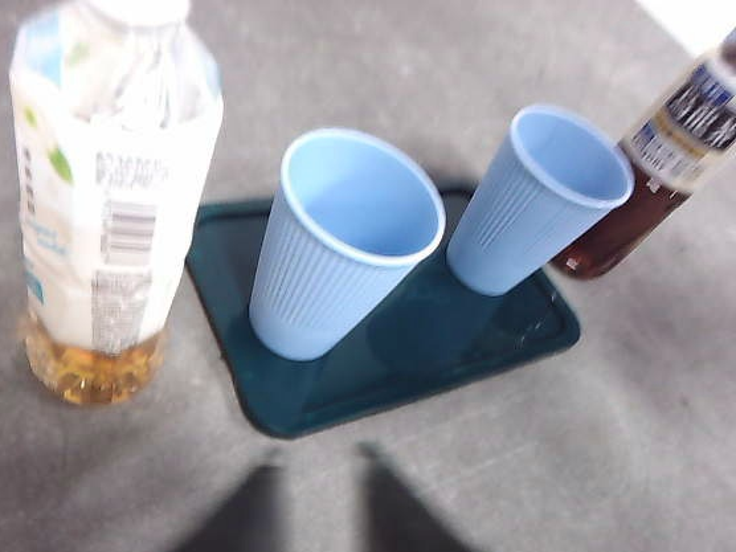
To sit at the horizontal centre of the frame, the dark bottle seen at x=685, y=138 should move left.
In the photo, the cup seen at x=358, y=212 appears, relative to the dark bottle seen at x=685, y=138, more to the left.
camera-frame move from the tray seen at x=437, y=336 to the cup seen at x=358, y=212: 6 cm to the left, 7 cm up and 7 cm back
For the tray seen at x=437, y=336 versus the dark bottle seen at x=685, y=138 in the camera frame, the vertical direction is down.
